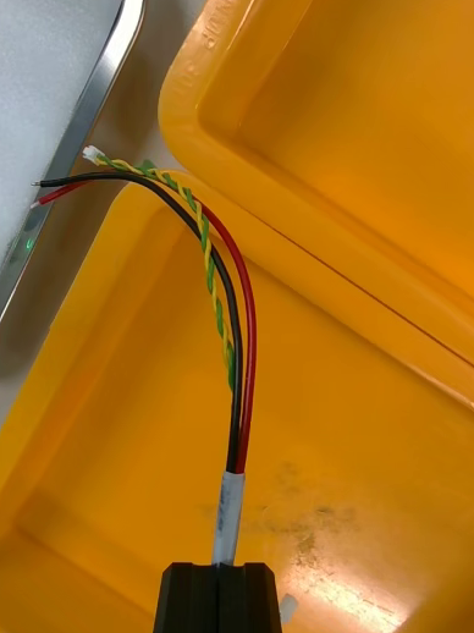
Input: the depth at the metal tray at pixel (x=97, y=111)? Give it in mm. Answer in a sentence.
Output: Seen from the camera, the metal tray at pixel (x=97, y=111) lies at a depth of 226 millimeters.
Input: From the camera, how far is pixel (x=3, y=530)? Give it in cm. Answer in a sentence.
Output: Pixel (x=3, y=530) is at a depth of 31.8 centimeters.
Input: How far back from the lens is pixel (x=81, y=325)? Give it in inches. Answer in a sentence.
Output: The range from the camera to pixel (x=81, y=325) is 8.5 inches.
